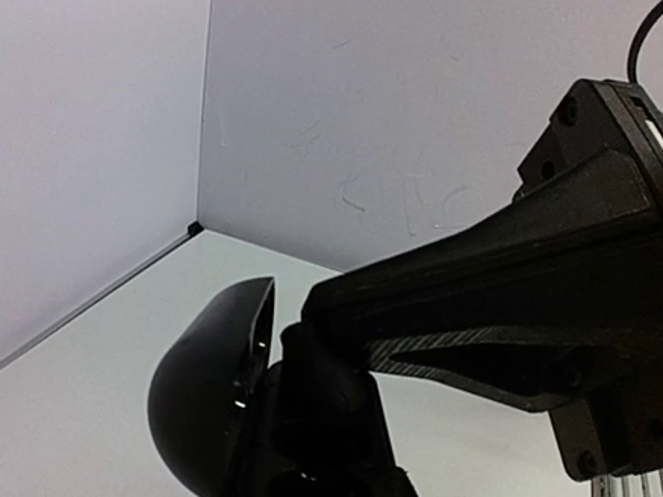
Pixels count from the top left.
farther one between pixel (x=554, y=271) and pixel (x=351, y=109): pixel (x=351, y=109)
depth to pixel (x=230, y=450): 0.079 meters
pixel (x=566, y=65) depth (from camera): 0.674 meters
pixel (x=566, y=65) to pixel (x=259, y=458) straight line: 0.758 meters
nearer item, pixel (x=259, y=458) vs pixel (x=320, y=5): pixel (x=259, y=458)
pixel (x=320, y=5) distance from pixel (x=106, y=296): 0.568 meters
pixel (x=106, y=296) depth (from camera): 0.745 meters
